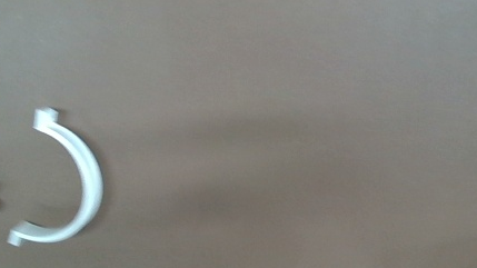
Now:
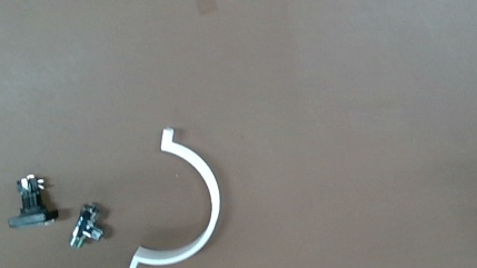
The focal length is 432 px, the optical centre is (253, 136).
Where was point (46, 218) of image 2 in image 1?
out of view
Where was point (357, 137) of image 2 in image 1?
[238, 132]
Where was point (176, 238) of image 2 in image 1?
[59, 216]
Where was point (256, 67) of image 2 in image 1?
[136, 50]
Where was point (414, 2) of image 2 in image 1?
out of view
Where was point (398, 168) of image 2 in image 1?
[280, 168]
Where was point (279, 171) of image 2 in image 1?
[158, 160]
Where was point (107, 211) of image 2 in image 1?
out of view
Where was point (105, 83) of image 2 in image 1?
out of view
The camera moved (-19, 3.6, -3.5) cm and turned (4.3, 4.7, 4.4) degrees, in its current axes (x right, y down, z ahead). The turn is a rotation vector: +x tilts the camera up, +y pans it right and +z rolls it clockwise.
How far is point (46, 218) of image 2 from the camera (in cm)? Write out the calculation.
Match in image 1: out of view, so can't triangulate
Estimated depth ≈ 55.6 cm
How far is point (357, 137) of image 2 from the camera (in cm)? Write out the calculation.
Match in image 1: (238, 132)
Lens distortion: small
Corrected for the turn = (238, 132) rotated by (-4.3, -4.7, -4.4) degrees = (203, 167)
Disparity in x = 203 − 357 = -154 px
Pixels from centre = 203 − 253 = -50 px
Depth = (focal length × move right − pixels from centre × move ahead) / disparity = (432 × (-19) − (-50) × (-3.5)) / (-154) = (-8208 − 175) / (-154) = -8383 / (-154) = 54.4 cm
